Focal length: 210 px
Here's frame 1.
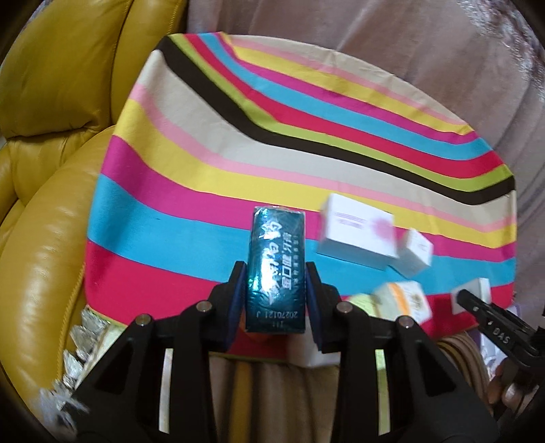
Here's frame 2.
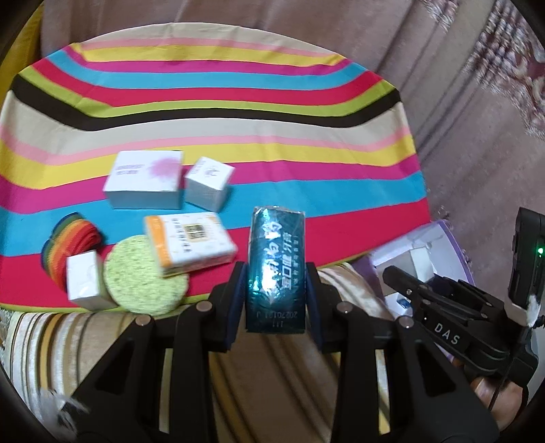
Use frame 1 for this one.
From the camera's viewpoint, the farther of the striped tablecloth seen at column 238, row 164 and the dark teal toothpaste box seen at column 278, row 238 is the striped tablecloth.
